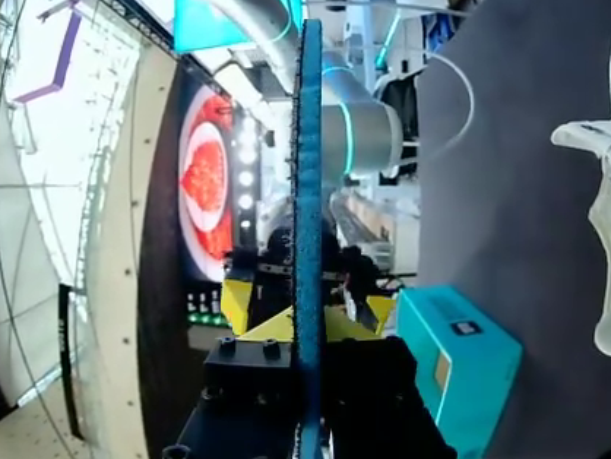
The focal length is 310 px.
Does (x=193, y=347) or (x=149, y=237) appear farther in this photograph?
(x=193, y=347)

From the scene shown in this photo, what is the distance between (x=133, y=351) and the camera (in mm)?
4970

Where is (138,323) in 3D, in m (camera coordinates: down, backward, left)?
(1.894, -5.132, 3.176)

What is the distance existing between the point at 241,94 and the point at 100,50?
2921mm

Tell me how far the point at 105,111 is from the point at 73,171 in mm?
1200

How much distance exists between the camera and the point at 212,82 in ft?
18.64

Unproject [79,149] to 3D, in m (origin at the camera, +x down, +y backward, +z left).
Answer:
(-1.176, -3.990, 3.749)

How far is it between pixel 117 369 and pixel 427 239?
638.6cm

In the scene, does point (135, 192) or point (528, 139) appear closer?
point (528, 139)

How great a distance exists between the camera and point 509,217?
1.538ft

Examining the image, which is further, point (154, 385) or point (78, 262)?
point (154, 385)

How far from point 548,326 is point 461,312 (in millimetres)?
239

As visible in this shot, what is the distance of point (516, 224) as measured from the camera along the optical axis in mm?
444

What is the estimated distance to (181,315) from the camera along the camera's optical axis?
21.028 feet

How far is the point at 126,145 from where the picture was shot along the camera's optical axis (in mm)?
4914

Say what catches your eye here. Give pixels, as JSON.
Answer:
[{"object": "insole", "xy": [309, 154]}]

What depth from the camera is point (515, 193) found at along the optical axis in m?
0.45

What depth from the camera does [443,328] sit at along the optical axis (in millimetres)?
516
